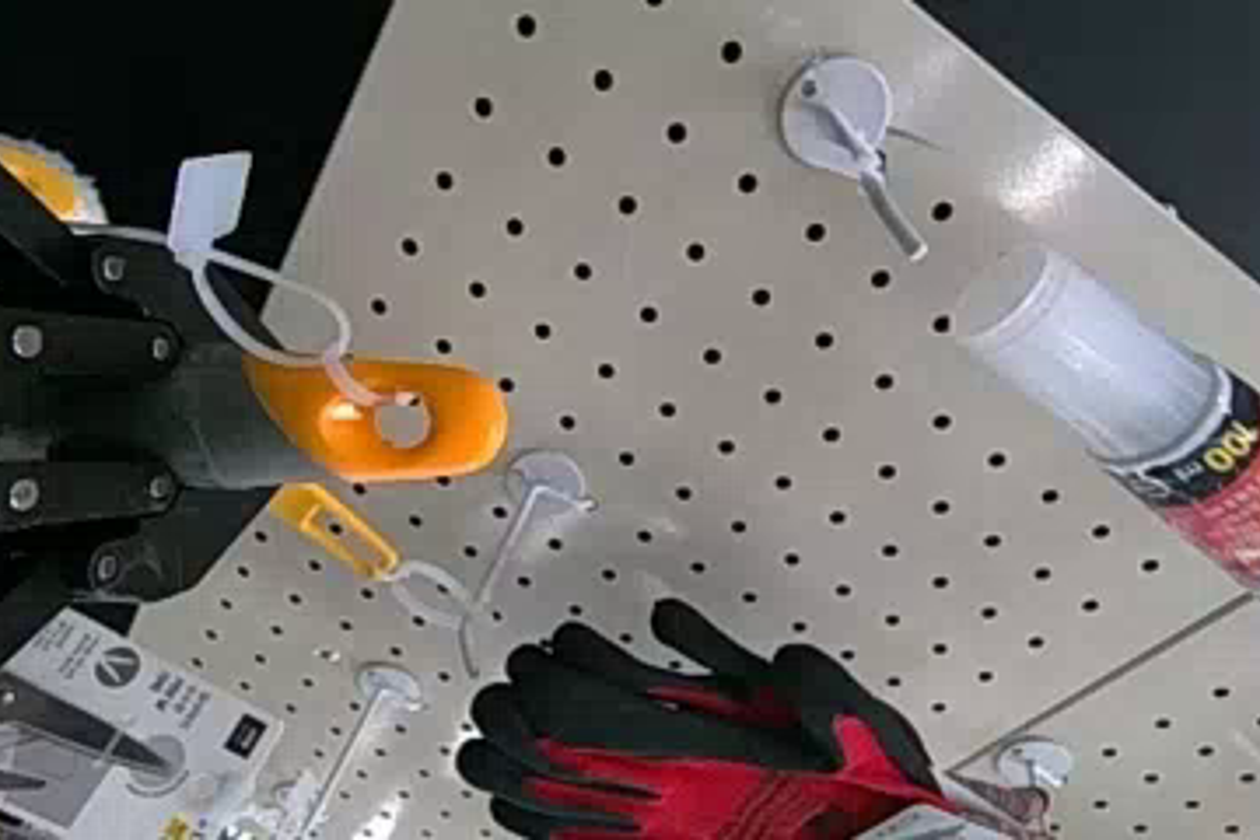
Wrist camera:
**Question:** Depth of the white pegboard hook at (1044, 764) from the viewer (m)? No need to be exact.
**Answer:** approx. 0.37 meters

